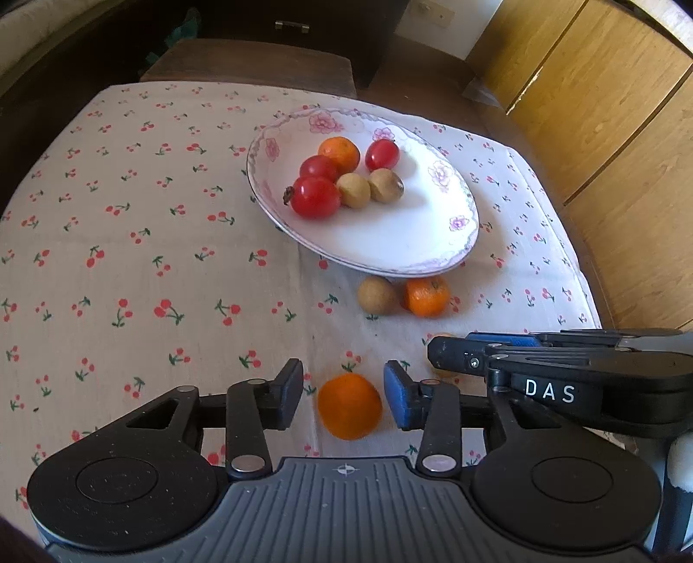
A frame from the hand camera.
The camera sees the spot at pixel column 624, row 290 at a depth of 20.3in.
The camera is separated from the spot at pixel column 179, row 156 by 8.9in.
Between the spot at pixel column 624, row 290 and the spot at pixel column 82, row 389, the distance is 33.7in.
Seen from the camera, the spot at pixel column 453, row 306 lies at a depth of 9.2in.
